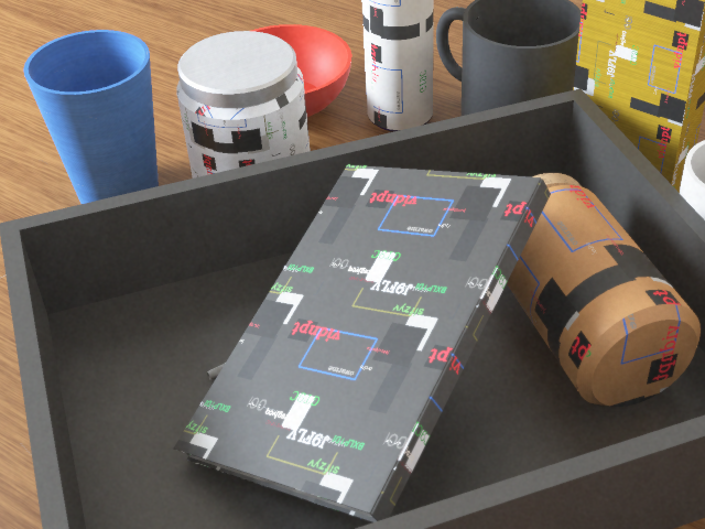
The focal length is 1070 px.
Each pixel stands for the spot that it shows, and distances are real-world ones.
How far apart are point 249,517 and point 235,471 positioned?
2.6 cm

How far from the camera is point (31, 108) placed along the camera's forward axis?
89.9 centimetres

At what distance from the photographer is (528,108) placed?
0.73 m

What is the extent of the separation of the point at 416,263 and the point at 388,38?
9.99 inches

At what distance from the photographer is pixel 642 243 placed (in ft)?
2.27

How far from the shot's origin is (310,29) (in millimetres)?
894

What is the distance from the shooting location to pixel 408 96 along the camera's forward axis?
822 millimetres

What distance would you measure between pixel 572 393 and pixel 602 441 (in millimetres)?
38

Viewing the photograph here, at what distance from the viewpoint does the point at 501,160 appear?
0.75 metres

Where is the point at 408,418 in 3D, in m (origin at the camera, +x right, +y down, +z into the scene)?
(0.028, 0.077, 0.533)

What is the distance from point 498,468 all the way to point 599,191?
23.4cm

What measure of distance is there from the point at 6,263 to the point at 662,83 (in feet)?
1.42

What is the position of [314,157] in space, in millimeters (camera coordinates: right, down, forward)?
(-25, -70, 701)

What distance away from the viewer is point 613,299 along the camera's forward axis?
0.58 m

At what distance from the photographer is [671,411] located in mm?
618

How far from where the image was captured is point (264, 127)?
733mm

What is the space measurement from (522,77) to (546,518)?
36.8 centimetres

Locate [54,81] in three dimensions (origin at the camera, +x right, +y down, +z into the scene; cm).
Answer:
(-21.1, -13.0, 76.5)
